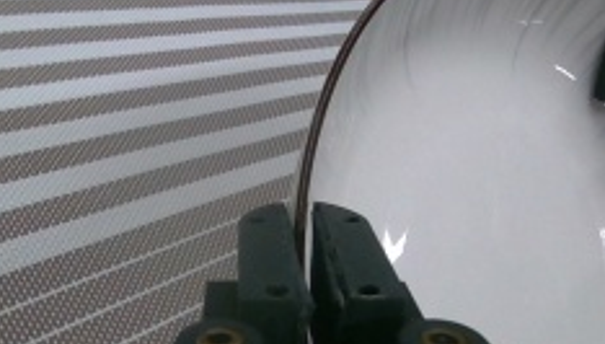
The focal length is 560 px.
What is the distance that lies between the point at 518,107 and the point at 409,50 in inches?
1.93

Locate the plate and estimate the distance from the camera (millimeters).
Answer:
(523, 228), 196 millimeters

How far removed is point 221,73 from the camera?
0.976 ft

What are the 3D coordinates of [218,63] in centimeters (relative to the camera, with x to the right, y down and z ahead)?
(-4.6, -5.8, 30.2)

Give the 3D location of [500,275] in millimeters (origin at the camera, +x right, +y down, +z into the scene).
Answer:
(64, 34, 188)

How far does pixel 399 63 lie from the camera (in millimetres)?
170

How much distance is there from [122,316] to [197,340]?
0.393ft

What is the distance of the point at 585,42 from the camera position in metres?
0.20

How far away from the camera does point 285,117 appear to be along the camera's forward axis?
29.7 centimetres

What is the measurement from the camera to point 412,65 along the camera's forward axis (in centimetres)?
17.3

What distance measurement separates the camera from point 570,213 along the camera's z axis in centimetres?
20.5

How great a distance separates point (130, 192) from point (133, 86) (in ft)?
0.21

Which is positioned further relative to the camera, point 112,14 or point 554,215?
point 112,14

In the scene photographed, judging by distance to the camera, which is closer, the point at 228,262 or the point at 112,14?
the point at 228,262

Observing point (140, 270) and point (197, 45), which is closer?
point (140, 270)

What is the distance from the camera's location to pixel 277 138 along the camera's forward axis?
0.927 feet

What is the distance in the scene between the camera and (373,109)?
16.5cm

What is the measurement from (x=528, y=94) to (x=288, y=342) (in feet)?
0.49
